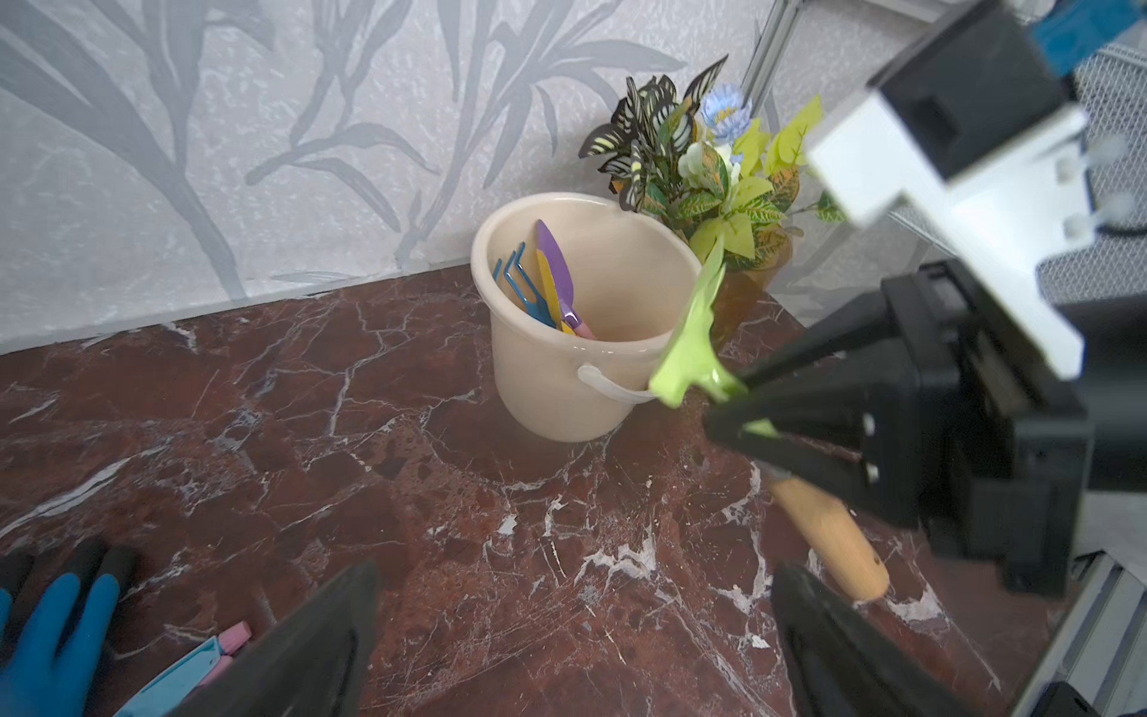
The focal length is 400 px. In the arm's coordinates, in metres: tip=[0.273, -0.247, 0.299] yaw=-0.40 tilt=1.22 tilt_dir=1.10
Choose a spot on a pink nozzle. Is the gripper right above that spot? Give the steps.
Pink nozzle: pixel (233, 638)
Where the gripper would land: (499, 701)
Gap right in the image ≈ -0.197 m
Gap up in the image ≈ 0.032 m
Image right, in the arm's axes = (cos(yaw), sin(yaw)) = (cos(-0.40), sin(-0.40)) = (0.921, -0.389)
Image up, in the arm's axes = (-sin(yaw), cos(yaw)) = (0.389, 0.921)
Move = gap right · image right + gap up · image up = -0.197 · (0.921, -0.389) + 0.032 · (0.389, 0.921) = (-0.169, 0.106) m
Goal = tip + move = (0.273, -0.247) + (-0.169, 0.106) = (0.104, -0.141) m
Length of the move = √((-0.169)² + 0.106²) = 0.199 m
Lined up (within 0.02 m)? 0.199 ≥ 0.02, so no
